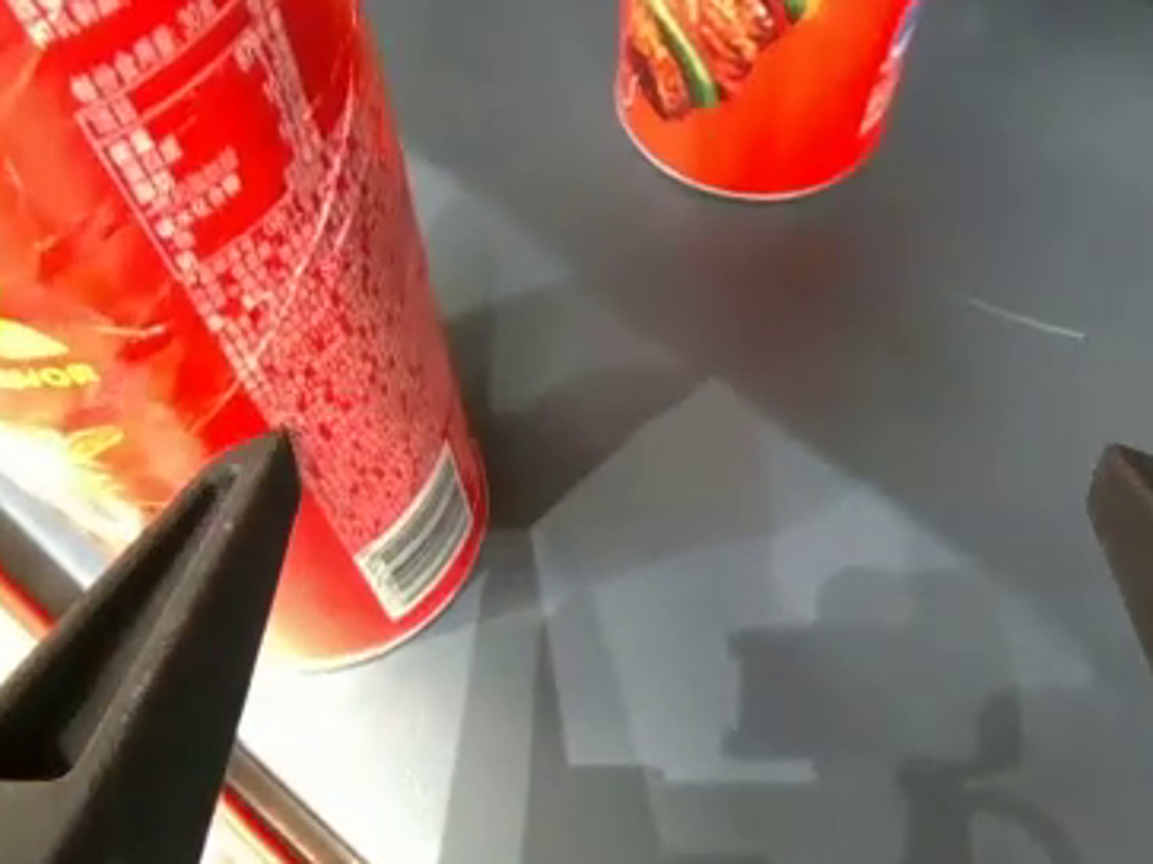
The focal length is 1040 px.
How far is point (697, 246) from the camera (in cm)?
25.8
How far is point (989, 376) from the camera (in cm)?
24.4
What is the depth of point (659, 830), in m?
0.202
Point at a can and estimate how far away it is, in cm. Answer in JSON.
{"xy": [763, 11], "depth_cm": 21.2}
